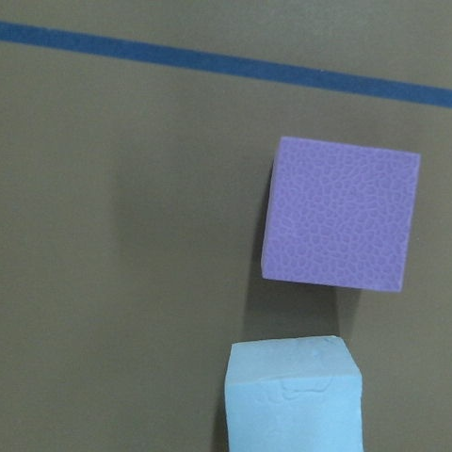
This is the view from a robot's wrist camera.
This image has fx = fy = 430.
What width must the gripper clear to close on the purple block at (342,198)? 6.1 centimetres
